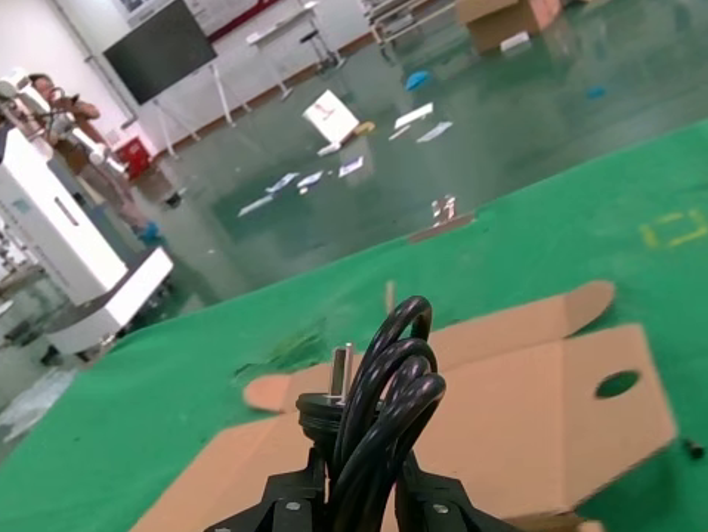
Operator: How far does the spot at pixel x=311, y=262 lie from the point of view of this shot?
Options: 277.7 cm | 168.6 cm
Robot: 277.7 cm
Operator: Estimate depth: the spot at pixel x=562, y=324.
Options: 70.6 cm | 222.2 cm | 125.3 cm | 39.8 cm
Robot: 39.8 cm
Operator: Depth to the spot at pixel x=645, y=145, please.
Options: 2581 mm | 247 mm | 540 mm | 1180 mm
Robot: 540 mm
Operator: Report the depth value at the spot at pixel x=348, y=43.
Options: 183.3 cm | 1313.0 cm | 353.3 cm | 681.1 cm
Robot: 681.1 cm
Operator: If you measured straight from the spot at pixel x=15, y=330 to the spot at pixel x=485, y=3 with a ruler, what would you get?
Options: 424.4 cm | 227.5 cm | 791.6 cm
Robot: 424.4 cm
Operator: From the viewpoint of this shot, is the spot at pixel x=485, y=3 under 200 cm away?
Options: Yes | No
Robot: No
